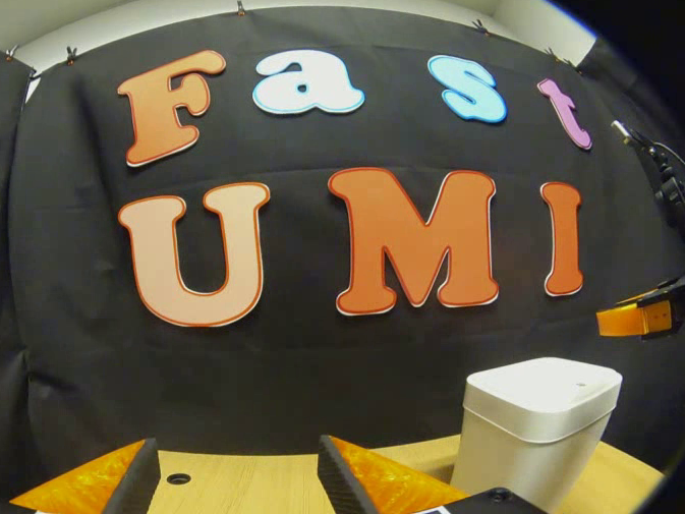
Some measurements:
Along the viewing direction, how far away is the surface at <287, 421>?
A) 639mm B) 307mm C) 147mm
A)

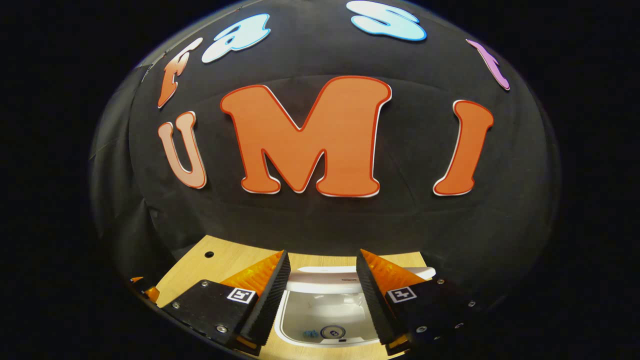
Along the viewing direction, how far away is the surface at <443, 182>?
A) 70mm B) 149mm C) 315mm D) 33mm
C)

